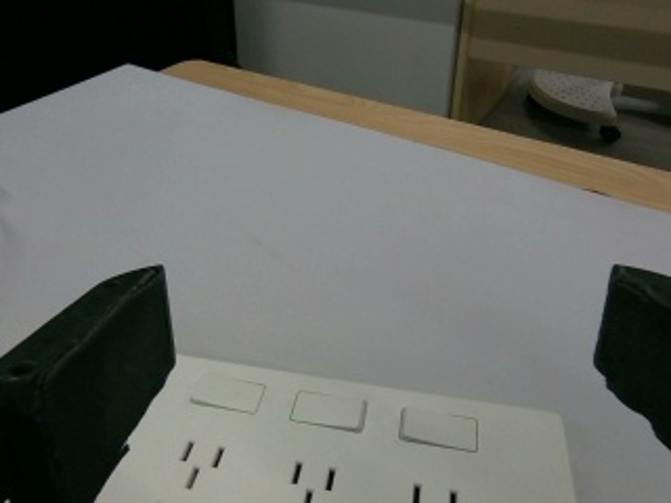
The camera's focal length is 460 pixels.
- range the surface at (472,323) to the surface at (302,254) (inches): 4.4
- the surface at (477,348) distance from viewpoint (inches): 9.1
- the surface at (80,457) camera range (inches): 2.5
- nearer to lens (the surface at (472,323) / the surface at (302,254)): surface at (472,323)
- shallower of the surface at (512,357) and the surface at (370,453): surface at (370,453)
